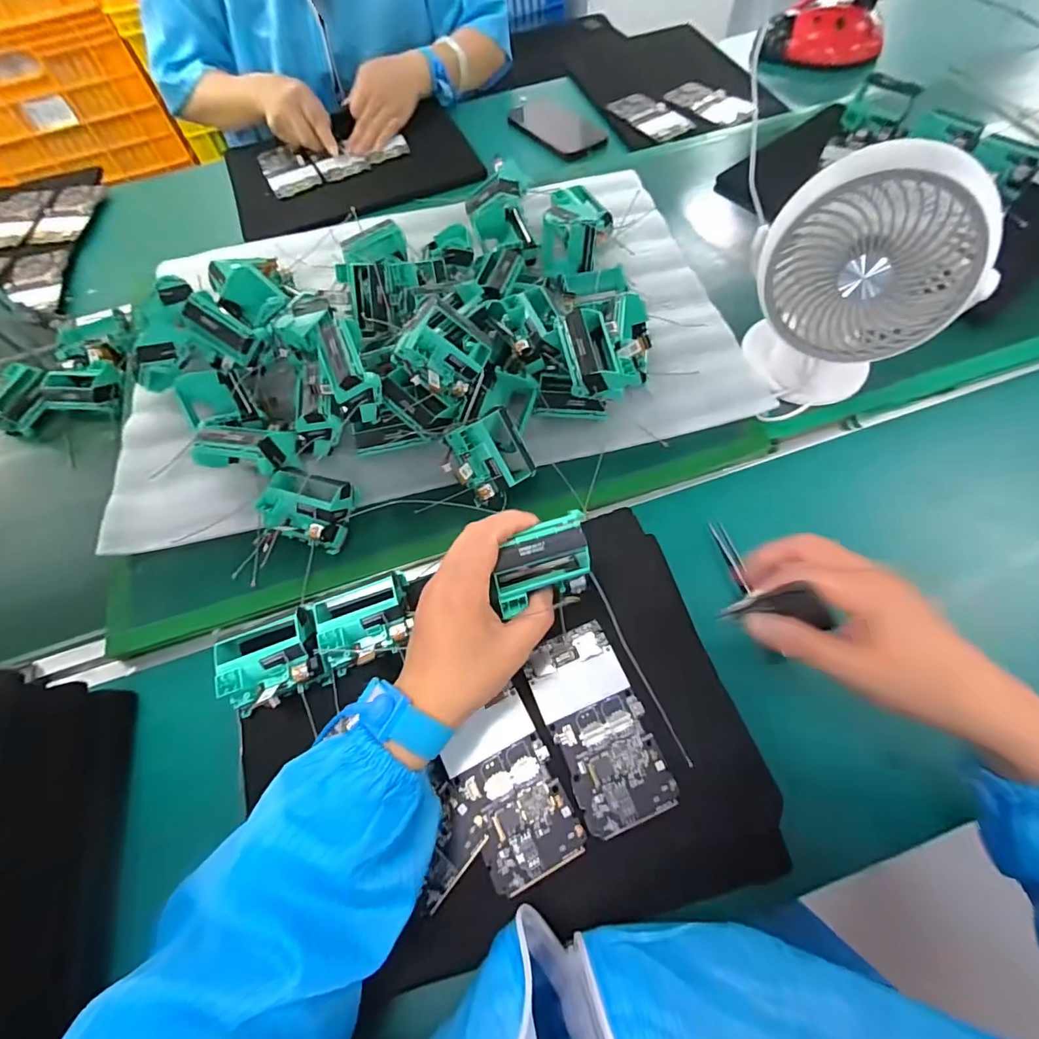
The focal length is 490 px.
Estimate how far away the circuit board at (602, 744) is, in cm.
34.8
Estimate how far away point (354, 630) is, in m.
0.356
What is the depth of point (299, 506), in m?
0.409
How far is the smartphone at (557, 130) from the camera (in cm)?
75.1
